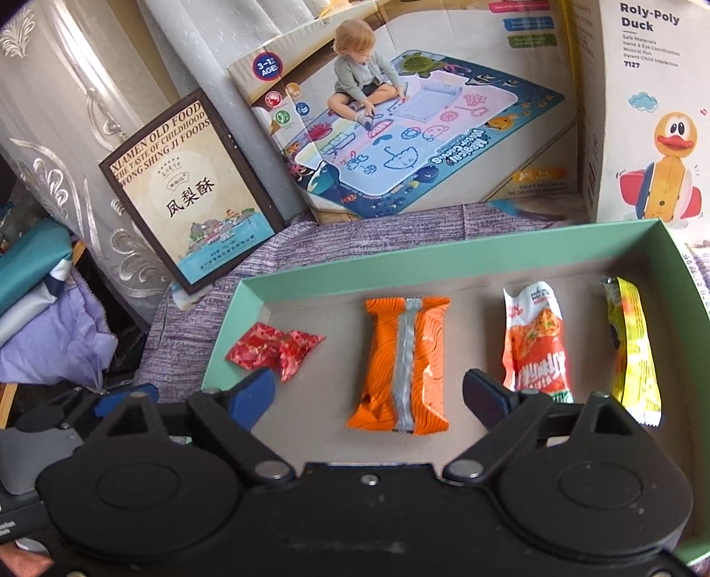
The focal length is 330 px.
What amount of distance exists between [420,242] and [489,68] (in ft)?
0.602

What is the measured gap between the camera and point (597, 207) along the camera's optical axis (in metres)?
0.230

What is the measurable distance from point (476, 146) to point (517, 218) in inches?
3.21

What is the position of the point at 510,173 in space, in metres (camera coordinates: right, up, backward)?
(0.145, 0.121, -0.298)

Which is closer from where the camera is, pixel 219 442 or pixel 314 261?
pixel 219 442

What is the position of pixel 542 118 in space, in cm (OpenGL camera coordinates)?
(16.1, 16.0, -24.1)

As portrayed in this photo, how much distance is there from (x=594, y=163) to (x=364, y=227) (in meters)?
0.249

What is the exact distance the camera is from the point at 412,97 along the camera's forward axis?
25.6cm

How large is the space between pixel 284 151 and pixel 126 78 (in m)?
0.268

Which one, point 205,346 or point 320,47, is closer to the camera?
point 320,47

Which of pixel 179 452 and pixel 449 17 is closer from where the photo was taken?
pixel 179 452

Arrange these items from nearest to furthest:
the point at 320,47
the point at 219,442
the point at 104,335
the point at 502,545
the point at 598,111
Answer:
the point at 502,545, the point at 219,442, the point at 598,111, the point at 320,47, the point at 104,335

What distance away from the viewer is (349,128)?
291 mm

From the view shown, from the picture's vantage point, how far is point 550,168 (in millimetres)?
281

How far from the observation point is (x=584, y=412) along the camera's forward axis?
6.8cm

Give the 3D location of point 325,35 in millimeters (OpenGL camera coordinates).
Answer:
(-37, 221, -220)

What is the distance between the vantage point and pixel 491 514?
0.043m

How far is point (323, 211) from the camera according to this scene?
0.380 metres

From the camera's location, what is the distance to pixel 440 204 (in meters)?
0.347

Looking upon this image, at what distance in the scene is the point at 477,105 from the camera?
0.250m

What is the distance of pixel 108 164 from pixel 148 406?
1.266ft

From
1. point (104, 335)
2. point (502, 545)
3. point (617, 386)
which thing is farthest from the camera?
point (104, 335)

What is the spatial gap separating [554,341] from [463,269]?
91mm
